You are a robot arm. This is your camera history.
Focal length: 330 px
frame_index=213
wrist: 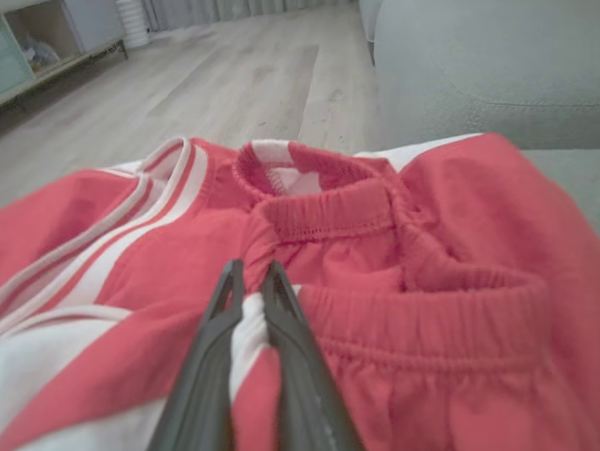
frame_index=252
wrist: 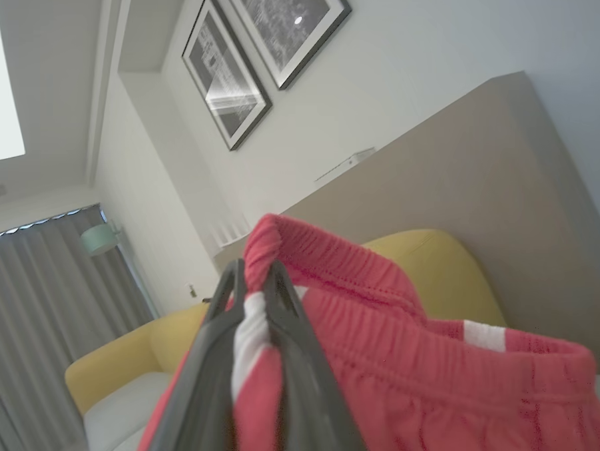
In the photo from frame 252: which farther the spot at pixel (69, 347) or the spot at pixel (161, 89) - The spot at pixel (69, 347)
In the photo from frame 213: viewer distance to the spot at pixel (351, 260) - 12.9 cm
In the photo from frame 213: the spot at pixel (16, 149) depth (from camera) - 130.5 cm
